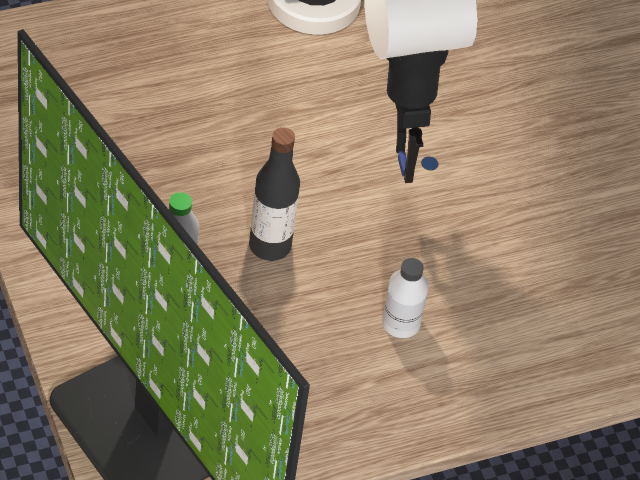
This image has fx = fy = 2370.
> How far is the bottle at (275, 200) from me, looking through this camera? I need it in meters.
About 3.19 metres
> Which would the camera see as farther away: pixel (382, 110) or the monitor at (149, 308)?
Pixel (382, 110)
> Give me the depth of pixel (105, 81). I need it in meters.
About 3.47 metres
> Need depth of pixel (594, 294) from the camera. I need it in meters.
About 3.31 metres
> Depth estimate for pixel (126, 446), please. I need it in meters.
About 3.07 metres
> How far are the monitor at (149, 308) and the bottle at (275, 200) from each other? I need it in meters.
About 0.37 metres
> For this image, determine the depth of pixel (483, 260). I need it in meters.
About 3.33 metres
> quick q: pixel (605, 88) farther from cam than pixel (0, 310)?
No
